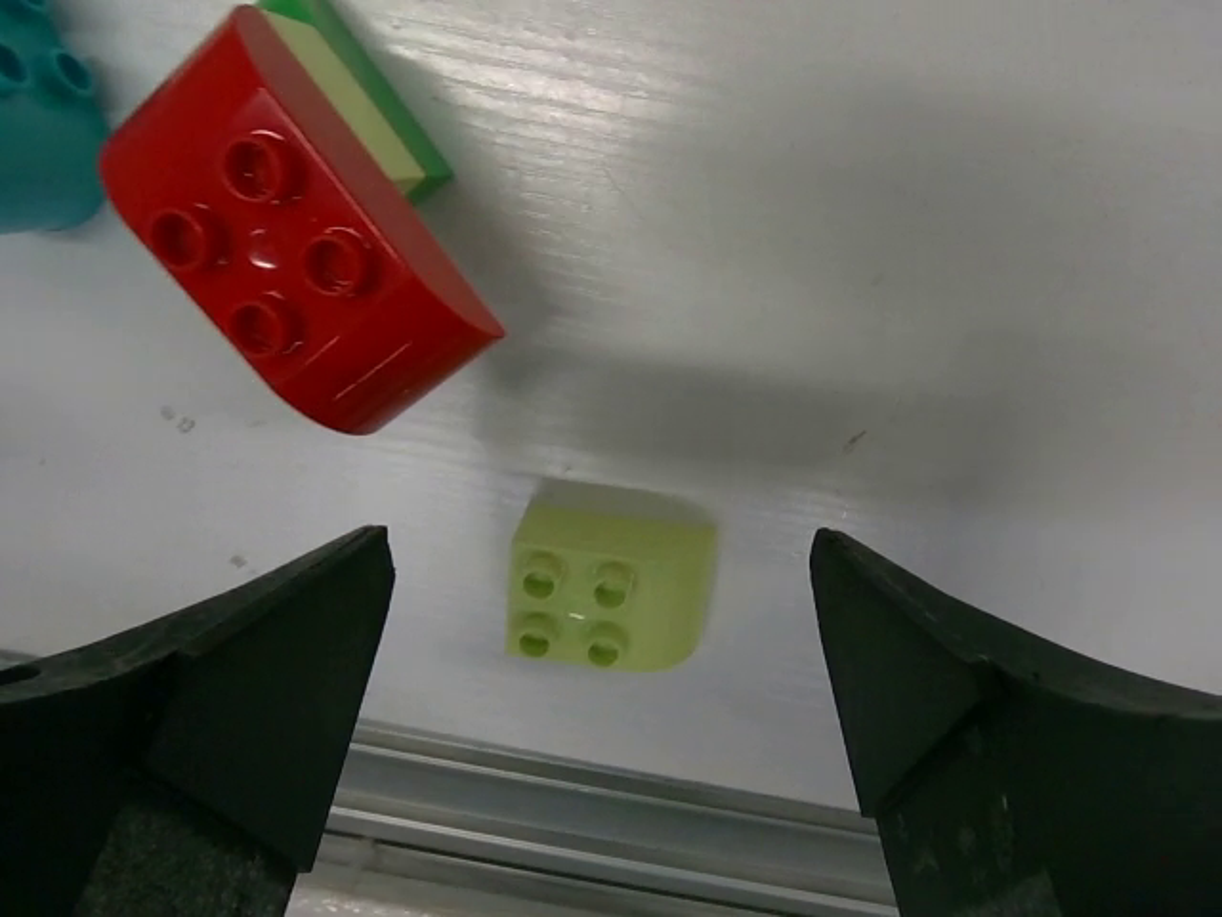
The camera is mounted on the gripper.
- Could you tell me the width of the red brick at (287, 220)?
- 3.5 centimetres
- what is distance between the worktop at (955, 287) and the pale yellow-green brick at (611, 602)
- 10.1 centimetres
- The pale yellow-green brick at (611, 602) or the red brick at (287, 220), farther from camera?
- the pale yellow-green brick
